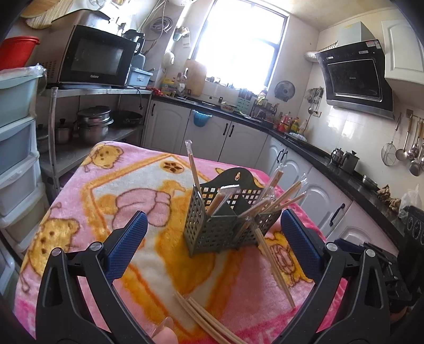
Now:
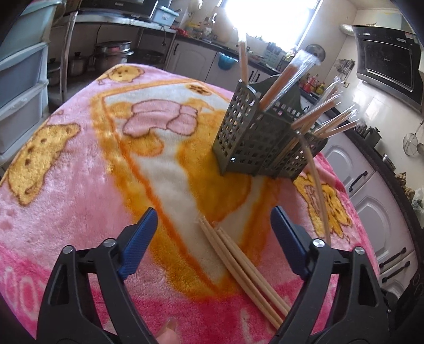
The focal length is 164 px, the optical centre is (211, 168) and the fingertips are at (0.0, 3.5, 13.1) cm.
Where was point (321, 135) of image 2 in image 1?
[275, 209]
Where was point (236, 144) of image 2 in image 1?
[196, 237]
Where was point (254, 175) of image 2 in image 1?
[218, 252]
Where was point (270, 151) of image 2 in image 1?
[227, 235]
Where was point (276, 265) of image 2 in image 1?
[236, 318]
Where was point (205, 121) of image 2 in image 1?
[177, 207]
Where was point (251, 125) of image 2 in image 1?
[203, 226]
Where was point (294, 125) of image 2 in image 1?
[242, 216]
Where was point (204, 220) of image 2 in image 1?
[178, 294]
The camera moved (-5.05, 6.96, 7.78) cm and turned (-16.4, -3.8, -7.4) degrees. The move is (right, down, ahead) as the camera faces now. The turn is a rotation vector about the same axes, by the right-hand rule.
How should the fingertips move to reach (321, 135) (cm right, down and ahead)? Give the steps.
Same point in image 1: (275, 209)
Lens distortion: too large to triangulate
Depth by eye: about 23.6 cm
Right of the camera: about 19.3 cm
Down from the camera: about -5.8 cm
Offset = (right, down, depth) - fingertips = (19.3, -5.8, 23.6) - (0.0, 3.5, 13.1) = (19.3, -9.3, 10.5) cm
If I closed now, would that point be between the fingertips? no
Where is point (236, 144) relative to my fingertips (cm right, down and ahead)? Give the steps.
Same point in image 1: (196, 237)
Lens distortion: too large to triangulate
Depth by eye: about 20.8 cm
Right of the camera: about 3.2 cm
Down from the camera: about -3.2 cm
Offset = (right, down, depth) - fingertips = (3.2, -3.2, 20.8) - (0.0, 3.5, 13.1) = (3.2, -6.7, 7.7) cm
If I closed now, would that point be between the fingertips? no
